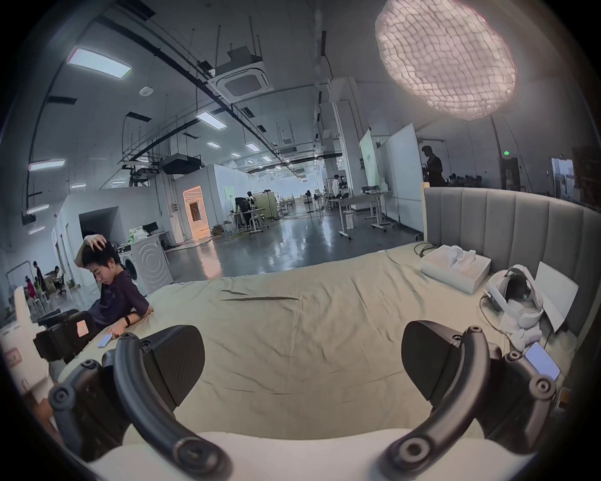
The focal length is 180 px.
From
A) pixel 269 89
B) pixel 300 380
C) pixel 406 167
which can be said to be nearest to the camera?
pixel 300 380

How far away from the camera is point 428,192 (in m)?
0.875

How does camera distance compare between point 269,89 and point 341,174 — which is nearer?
point 269,89

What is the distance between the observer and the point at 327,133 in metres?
6.360

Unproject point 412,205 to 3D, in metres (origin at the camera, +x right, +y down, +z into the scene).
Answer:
(1.931, -0.605, 2.647)

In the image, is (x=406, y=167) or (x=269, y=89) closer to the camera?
(x=406, y=167)

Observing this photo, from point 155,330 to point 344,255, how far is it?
2.275 m

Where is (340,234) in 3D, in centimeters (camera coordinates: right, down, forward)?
(82.0, -13.0, 358.1)

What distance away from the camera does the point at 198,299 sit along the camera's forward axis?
84.1 cm

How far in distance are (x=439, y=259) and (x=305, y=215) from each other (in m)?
6.011

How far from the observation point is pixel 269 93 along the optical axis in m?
4.790

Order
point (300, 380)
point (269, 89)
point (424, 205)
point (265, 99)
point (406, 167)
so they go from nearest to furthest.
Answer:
point (300, 380), point (424, 205), point (406, 167), point (269, 89), point (265, 99)

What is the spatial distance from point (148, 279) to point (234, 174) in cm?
630.4

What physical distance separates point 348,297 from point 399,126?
23.876 feet

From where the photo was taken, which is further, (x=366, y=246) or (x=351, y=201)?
(x=351, y=201)

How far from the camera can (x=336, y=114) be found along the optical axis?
5.088m

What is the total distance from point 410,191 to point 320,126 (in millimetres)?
5404

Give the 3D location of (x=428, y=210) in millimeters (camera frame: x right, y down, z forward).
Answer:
(798, -188, 917)

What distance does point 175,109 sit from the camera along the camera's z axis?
315.1cm

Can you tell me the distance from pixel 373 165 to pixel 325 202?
3.129m

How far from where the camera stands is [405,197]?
9.316 ft

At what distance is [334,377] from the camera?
0.337 meters

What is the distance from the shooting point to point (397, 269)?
2.530 feet
